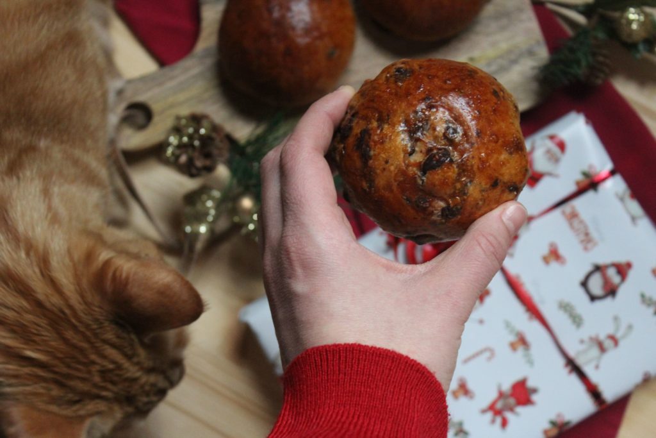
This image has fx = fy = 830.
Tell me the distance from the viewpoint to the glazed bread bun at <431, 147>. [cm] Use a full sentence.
From where the picture was taken, the glazed bread bun at <431, 147> is about 37.5 cm away.
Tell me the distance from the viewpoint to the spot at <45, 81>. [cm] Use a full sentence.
From where the picture was taken, the spot at <45, 81> is about 47.9 cm away.
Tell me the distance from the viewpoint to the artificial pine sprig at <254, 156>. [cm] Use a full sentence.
From where the picture was taken, the artificial pine sprig at <254, 156> is about 51.7 cm away.
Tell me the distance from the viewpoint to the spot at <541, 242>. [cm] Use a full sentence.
From where the picture was taken, the spot at <541, 242> is about 55.4 cm away.
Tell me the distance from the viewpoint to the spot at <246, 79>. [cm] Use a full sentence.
From where the picture was taken, the spot at <246, 79> is about 52.7 cm away.
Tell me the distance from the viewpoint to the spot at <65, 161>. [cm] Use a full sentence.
From where the picture was taken, the spot at <65, 161> is about 47.9 cm away.
